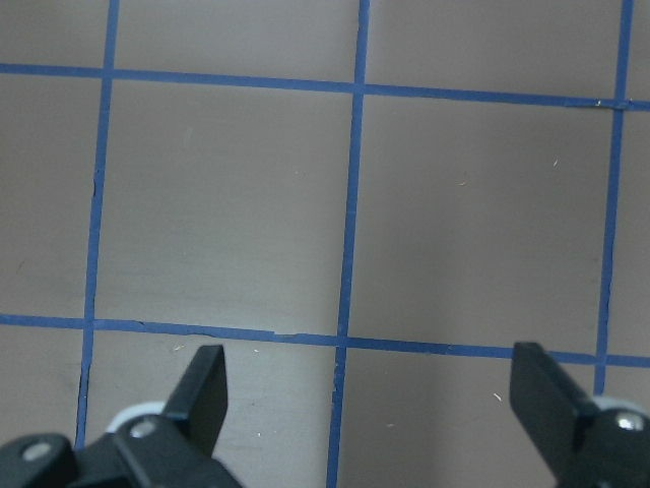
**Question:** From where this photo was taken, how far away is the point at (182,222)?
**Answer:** 44.3 cm

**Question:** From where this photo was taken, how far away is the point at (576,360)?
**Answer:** 43.6 cm

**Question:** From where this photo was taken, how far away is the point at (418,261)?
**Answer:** 43.9 cm

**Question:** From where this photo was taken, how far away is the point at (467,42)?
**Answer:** 44.1 cm

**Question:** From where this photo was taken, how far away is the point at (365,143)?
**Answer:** 44.1 cm

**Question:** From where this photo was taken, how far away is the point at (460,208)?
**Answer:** 43.9 cm

